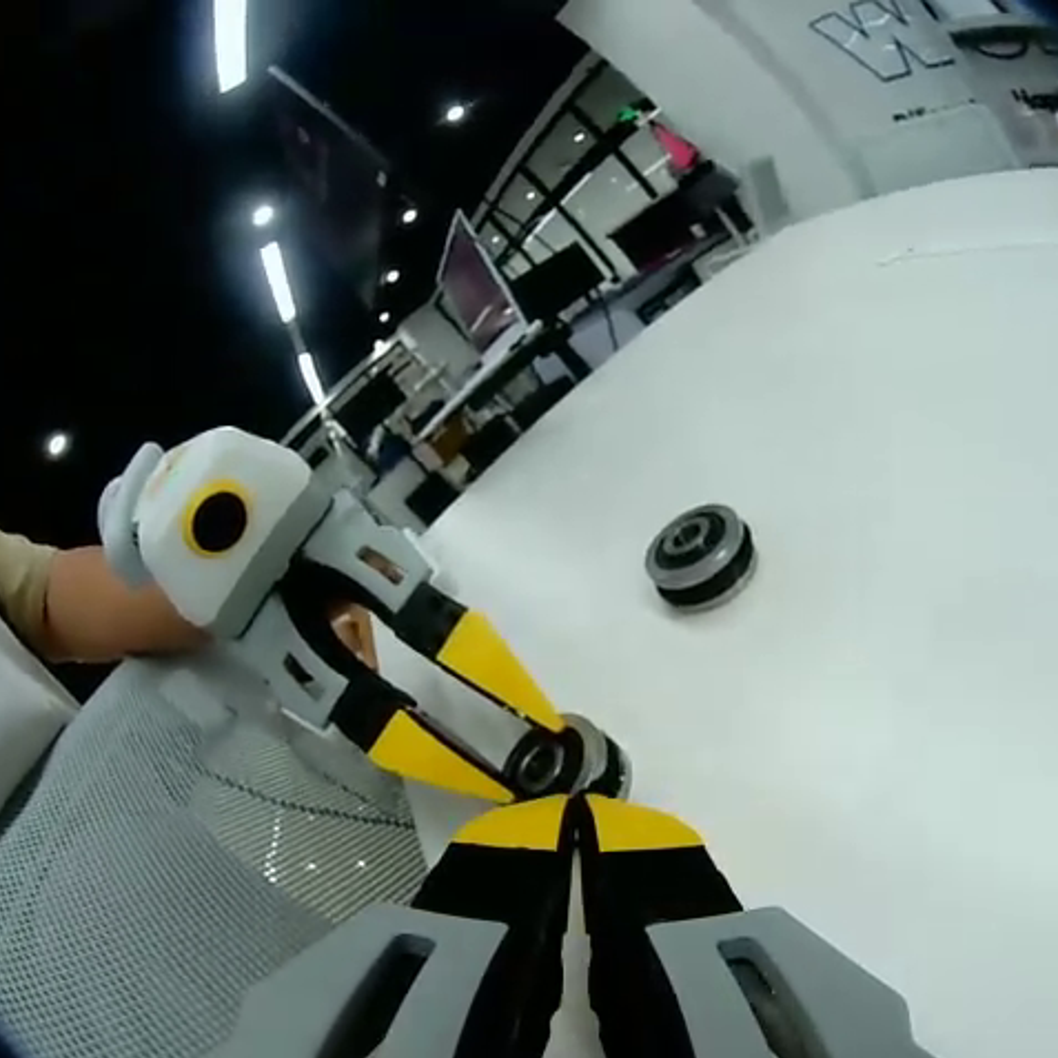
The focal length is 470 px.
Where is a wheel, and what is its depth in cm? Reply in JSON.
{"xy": [704, 557], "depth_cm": 16.3}
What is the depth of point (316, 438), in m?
3.891
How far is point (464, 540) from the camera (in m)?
0.444
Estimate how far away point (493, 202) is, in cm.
307.7
